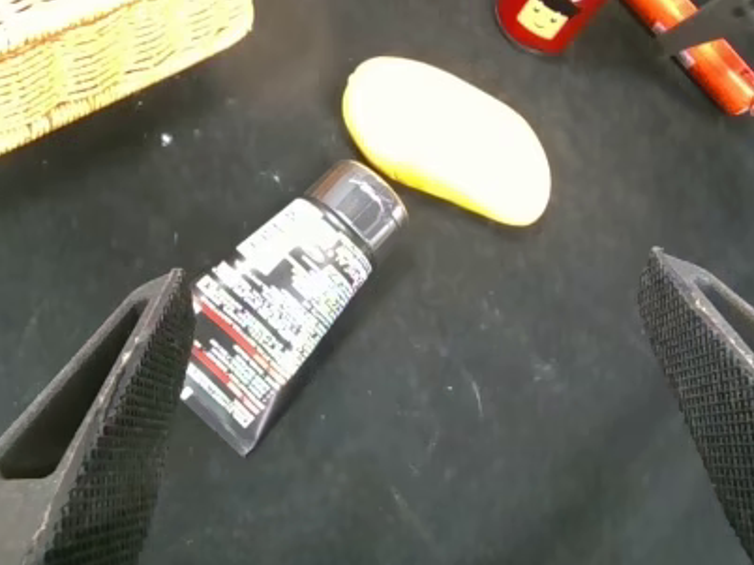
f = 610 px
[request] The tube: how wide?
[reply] 5.3 cm
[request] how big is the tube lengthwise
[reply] 13.0 cm
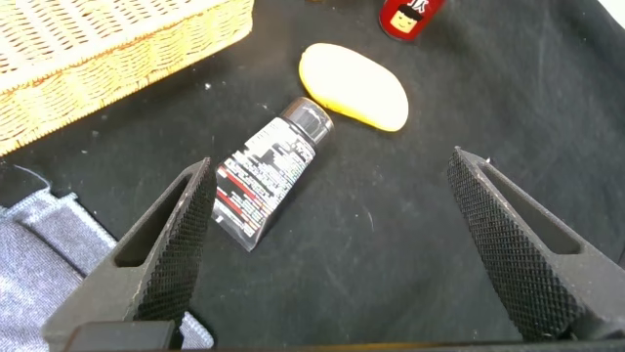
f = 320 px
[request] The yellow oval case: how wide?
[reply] 6.1 cm
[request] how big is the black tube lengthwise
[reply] 13.0 cm
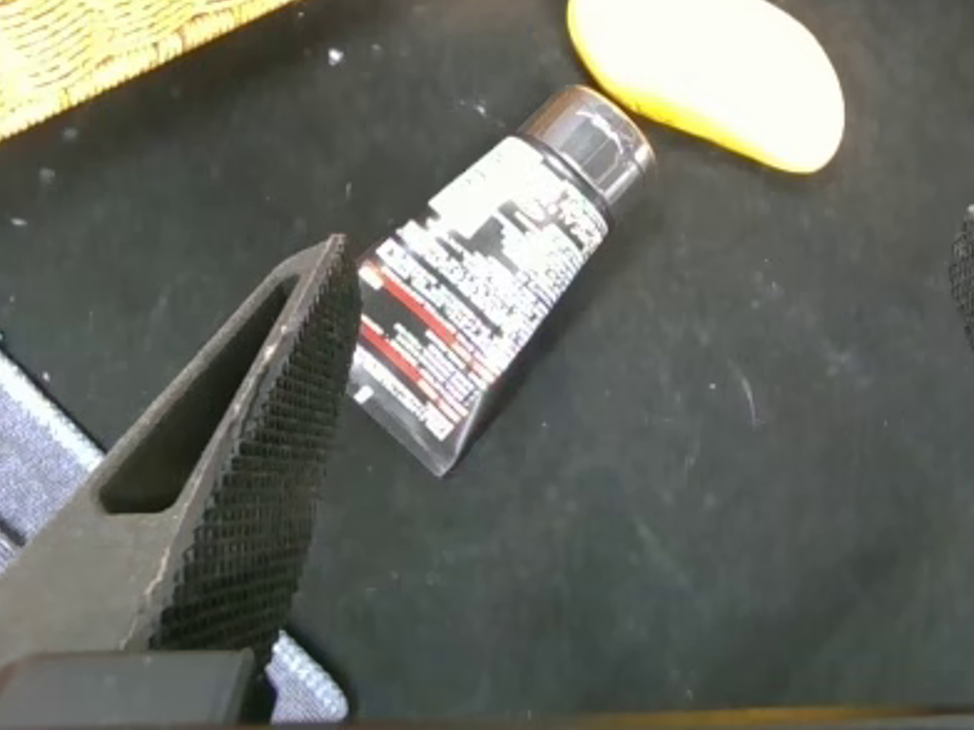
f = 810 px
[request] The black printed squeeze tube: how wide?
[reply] 5.4 cm
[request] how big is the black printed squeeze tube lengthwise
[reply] 13.1 cm
